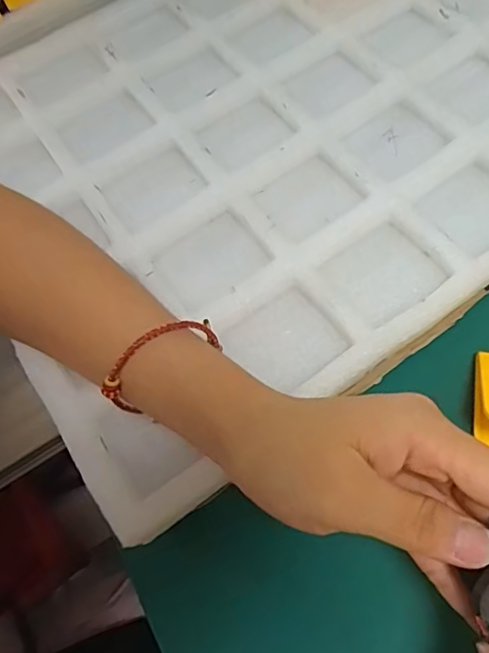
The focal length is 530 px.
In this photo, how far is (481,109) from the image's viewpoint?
329mm

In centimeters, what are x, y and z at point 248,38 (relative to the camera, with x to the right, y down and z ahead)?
(0.7, -21.2, 39.3)

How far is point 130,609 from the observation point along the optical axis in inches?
17.84

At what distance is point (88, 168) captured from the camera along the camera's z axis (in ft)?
1.17

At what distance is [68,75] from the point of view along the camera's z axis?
400 millimetres

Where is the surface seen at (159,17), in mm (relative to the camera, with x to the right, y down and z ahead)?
(-59, -234, 411)

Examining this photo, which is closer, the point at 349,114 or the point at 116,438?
the point at 116,438

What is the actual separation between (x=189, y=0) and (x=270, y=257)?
256 mm

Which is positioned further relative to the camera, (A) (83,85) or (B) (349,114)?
(A) (83,85)

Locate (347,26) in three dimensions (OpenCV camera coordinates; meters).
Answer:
(0.078, -0.217, 0.378)

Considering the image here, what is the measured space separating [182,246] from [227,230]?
28 millimetres

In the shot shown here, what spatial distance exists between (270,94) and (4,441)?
31.9cm

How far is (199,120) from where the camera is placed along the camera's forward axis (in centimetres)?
36.2

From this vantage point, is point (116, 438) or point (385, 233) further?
point (385, 233)

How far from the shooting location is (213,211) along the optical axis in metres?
0.32

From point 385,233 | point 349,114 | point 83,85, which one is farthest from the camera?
point 83,85

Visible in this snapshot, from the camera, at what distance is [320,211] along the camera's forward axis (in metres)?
0.31

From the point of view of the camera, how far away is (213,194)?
12.68 inches

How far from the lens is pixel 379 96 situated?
34.7 cm

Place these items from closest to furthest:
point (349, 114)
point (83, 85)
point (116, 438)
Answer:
point (116, 438) < point (349, 114) < point (83, 85)

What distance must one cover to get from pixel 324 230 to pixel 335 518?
177 mm

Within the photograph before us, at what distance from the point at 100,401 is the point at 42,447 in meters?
0.16

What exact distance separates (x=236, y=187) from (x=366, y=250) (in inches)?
3.49
